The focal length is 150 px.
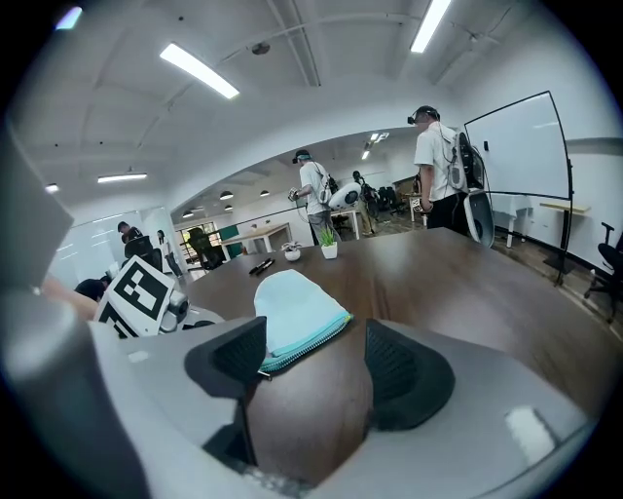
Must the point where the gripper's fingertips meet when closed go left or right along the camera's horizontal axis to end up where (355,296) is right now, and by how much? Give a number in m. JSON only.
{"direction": "right", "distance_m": 0.092}

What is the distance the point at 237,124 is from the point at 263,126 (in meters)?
0.652

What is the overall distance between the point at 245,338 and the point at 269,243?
2.125 meters

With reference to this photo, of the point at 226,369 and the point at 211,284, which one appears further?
the point at 211,284

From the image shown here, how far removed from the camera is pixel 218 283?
53.0 centimetres

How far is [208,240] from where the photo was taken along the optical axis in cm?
235.1

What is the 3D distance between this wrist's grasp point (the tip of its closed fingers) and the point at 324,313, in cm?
14.7

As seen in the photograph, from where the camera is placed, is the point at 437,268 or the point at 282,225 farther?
the point at 282,225

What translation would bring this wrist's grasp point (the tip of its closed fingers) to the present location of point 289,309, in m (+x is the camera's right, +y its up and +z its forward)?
(-0.040, -0.065, 0.154)

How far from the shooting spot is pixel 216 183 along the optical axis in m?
2.910

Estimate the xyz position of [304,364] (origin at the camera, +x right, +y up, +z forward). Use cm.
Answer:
(-1.4, -15.8, 16.7)

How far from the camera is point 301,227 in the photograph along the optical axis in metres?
2.814

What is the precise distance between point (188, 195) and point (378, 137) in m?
5.376

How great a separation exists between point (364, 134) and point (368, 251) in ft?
8.937

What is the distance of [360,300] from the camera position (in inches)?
10.69

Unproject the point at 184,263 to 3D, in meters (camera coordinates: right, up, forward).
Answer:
(-3.957, -0.523, 3.597)

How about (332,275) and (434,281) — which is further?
(332,275)

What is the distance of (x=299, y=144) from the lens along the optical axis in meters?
2.353

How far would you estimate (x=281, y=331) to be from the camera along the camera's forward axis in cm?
21.0

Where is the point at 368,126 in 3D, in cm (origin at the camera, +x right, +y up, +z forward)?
(93.3, 208.2, 204.0)

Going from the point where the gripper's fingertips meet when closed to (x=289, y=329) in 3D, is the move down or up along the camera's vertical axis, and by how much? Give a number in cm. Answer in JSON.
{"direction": "down", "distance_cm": 7.8}

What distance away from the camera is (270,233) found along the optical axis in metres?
2.135

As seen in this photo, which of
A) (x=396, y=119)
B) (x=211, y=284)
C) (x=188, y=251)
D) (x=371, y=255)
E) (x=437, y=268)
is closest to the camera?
(x=437, y=268)

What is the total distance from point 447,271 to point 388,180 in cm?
536.2

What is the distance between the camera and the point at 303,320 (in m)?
0.230

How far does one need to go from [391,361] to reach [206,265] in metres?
3.138

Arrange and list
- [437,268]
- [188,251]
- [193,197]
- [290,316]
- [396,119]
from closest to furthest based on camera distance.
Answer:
[290,316] → [437,268] → [396,119] → [193,197] → [188,251]
